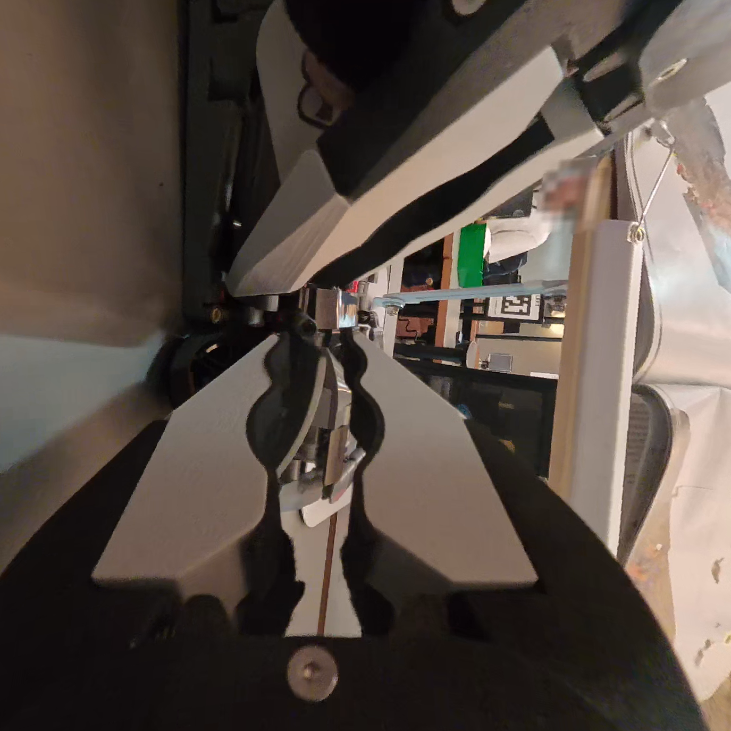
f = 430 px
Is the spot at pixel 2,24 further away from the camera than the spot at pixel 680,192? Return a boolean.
false
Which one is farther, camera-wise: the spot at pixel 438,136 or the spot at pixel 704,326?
the spot at pixel 704,326
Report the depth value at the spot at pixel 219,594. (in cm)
7 cm
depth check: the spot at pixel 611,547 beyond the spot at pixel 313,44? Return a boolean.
true
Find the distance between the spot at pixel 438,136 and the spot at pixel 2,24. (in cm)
10 cm
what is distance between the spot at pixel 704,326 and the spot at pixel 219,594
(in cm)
34 cm
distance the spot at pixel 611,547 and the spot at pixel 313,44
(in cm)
27 cm
